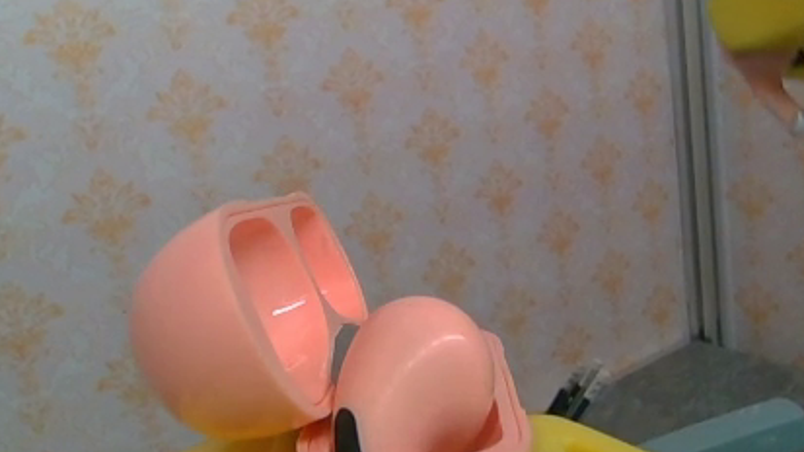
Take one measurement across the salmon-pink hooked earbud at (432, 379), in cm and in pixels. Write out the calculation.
Physical span ≈ 1.6 cm
Edges: (337, 379), (493, 379)
Apparent span = 493 - 337 = 156 px
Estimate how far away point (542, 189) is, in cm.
77.2
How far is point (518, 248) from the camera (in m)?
0.761
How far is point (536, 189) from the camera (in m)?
0.769
